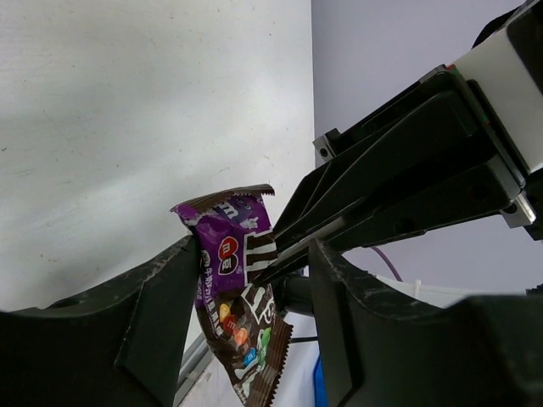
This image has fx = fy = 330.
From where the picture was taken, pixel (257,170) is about 0.441 m away.
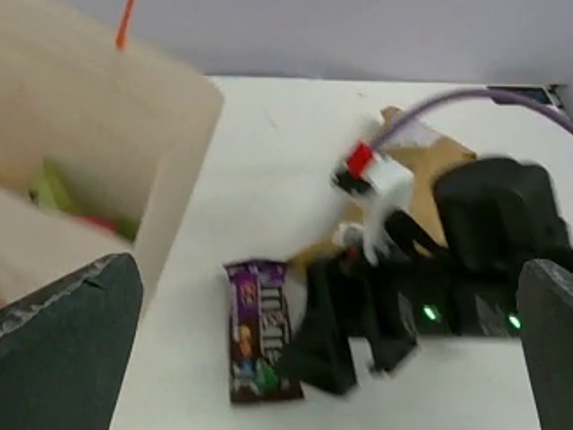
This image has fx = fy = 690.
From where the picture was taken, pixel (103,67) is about 0.393 m away.
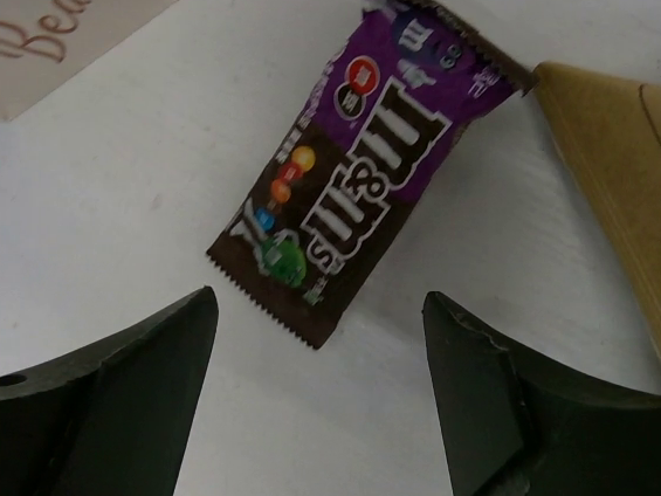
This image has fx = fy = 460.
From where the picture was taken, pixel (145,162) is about 0.198 m away.
